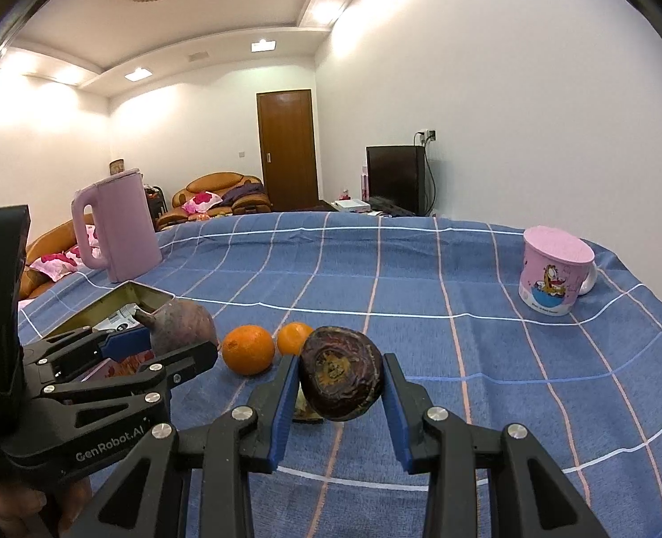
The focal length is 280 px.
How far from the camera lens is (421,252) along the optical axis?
381 mm

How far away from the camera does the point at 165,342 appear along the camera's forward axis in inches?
5.44

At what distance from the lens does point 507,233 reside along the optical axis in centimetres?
35.5

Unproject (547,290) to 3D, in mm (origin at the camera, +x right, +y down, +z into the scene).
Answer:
(250, 20, 244)

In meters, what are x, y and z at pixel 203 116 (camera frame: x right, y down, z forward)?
(-2.003, -2.435, 3.493)

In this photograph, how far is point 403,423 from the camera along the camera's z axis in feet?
0.222

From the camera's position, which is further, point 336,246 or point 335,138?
point 335,138

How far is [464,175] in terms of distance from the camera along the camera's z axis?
4.229 feet

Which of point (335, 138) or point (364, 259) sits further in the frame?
point (335, 138)

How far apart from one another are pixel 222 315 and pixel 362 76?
2.700 metres

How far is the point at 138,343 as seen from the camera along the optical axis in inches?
5.98

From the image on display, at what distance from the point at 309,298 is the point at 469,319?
18.5 centimetres

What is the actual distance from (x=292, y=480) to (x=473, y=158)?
57.95 inches

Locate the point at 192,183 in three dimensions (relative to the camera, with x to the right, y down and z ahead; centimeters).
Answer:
(-204.6, -130.0, 354.4)

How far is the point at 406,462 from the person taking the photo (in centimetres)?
5.8

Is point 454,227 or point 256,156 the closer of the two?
point 454,227

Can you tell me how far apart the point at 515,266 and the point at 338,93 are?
11.075ft

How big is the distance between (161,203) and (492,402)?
4471mm

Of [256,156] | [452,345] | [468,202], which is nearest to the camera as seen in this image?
[452,345]

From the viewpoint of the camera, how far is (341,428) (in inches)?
6.38

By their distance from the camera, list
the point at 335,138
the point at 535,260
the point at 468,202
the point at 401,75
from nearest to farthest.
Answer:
the point at 535,260, the point at 468,202, the point at 401,75, the point at 335,138

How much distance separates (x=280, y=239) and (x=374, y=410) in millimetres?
332

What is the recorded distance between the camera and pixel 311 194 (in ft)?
14.735
